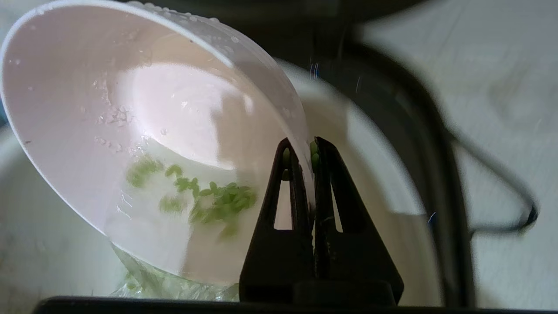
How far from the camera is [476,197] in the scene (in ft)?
0.963

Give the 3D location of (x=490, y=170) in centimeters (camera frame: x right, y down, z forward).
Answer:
(22.9, 1.3, 30.2)

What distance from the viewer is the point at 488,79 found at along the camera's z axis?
339mm

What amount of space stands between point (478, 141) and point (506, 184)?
0.179 ft

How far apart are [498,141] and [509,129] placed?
0.070 feet

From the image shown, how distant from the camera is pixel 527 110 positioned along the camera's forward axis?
12.70 inches

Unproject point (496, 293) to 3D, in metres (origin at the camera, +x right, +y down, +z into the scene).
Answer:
(0.202, 0.125, 0.258)

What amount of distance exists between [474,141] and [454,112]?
0.041 m

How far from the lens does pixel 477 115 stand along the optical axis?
1.078ft

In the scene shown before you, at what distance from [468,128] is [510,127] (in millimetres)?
47

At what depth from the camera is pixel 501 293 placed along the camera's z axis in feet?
0.845

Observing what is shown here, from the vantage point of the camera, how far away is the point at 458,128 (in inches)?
12.82

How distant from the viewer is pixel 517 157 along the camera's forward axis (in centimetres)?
30.6

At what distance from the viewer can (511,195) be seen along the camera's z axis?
29.1 centimetres

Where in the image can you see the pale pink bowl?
[130,109]
